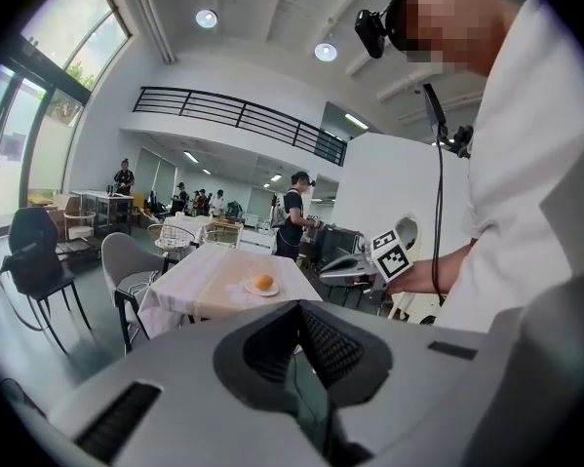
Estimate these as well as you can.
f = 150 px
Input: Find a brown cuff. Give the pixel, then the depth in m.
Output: This image doesn't seem to have a brown cuff in it.
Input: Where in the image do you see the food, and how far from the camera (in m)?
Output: (263, 284), 0.6 m
